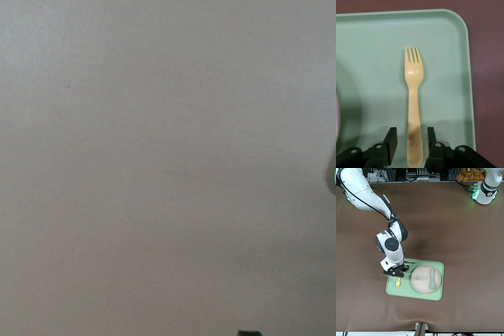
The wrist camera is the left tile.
As far as I can tell, point x=293, y=1 is 61.3 centimetres from the camera.
From the viewpoint of this photo, point x=118, y=186 is 62.9 centimetres away.
The camera sees point x=247, y=157 at a depth of 63.7 centimetres.
The camera is separated from point x=162, y=153 by 62.7 centimetres.
